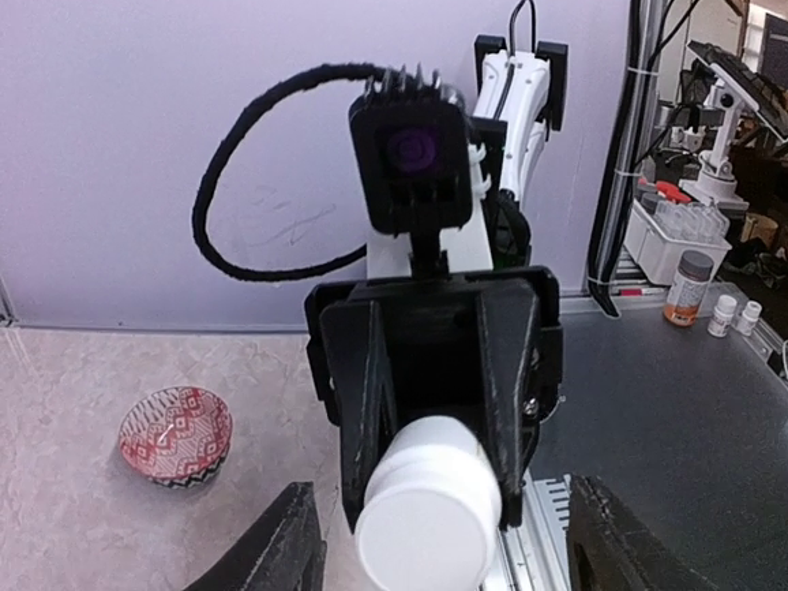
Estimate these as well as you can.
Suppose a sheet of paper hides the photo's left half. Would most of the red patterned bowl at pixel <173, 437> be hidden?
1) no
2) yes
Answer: 2
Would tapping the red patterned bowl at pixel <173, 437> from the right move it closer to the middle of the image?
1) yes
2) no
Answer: 2
